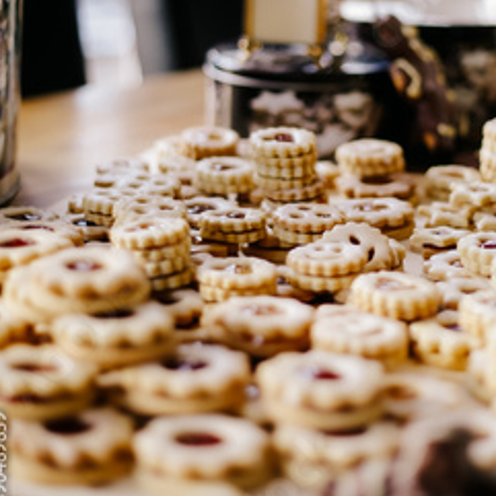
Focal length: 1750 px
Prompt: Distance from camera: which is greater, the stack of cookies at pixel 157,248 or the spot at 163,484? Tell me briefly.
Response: the stack of cookies at pixel 157,248

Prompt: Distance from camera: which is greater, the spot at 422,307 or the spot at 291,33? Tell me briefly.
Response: the spot at 291,33

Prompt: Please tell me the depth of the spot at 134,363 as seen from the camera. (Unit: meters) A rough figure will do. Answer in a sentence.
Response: It's 0.73 metres away.

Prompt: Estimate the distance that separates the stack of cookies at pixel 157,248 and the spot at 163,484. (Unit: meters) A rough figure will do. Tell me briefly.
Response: About 0.17 metres, straight-line.

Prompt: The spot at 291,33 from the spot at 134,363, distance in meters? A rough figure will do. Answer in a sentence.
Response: It comes to 0.39 metres.

